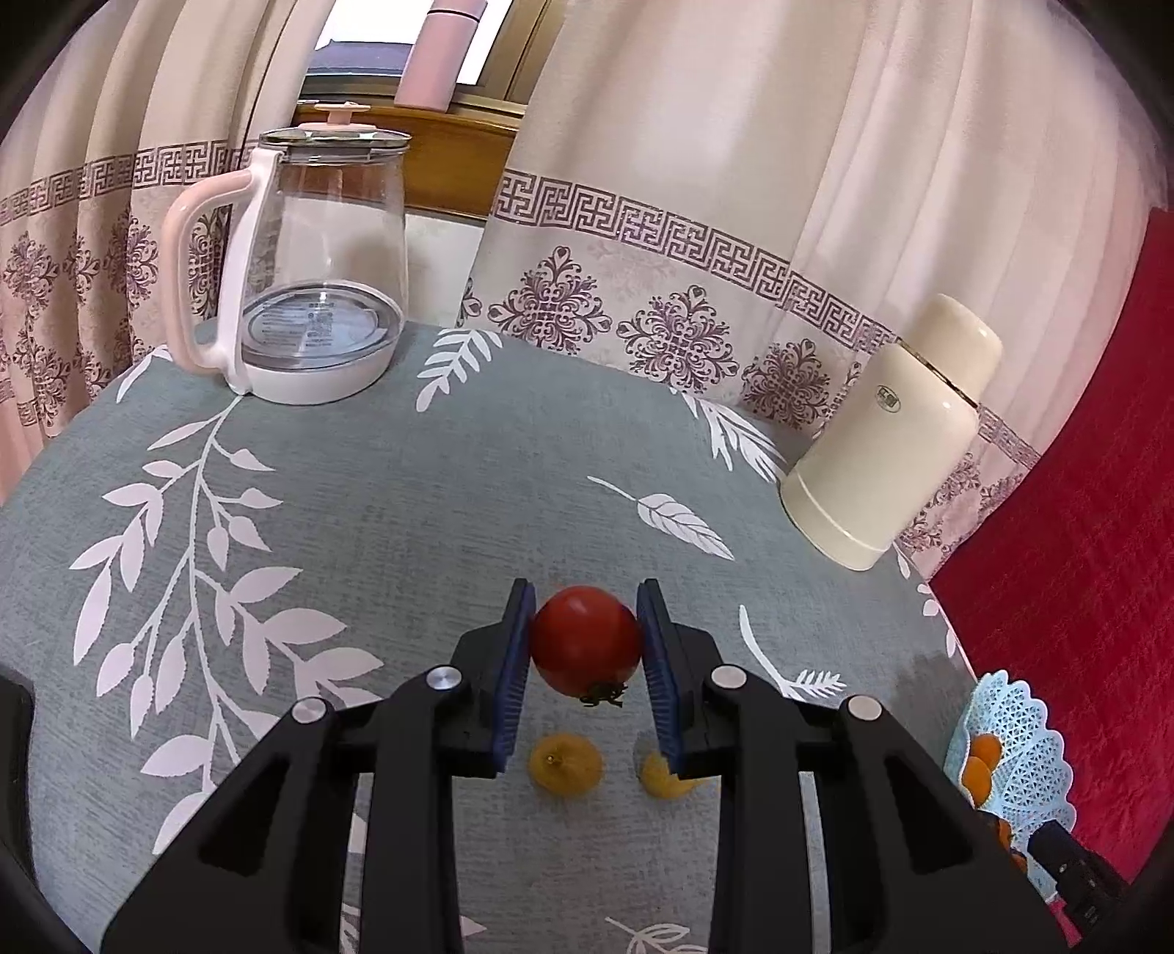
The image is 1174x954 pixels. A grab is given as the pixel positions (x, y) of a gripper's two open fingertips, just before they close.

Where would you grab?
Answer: [[525, 720], [598, 812]]

